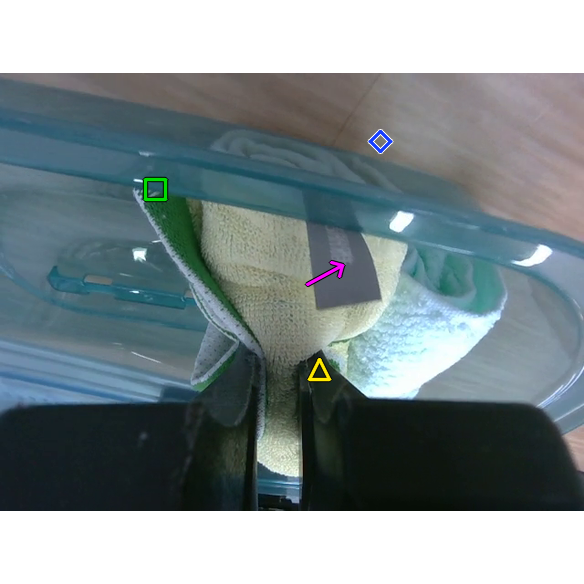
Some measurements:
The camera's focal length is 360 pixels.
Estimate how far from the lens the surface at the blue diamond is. Approximately 13.6 centimetres.
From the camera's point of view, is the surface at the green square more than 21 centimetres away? No.
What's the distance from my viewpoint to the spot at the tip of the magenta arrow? Approximately 10.5 centimetres.
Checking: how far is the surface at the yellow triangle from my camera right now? Approximately 10.1 centimetres.
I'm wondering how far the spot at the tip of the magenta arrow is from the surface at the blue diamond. Approximately 6.1 centimetres.
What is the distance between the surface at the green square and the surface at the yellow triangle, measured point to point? Approximately 6.8 centimetres.
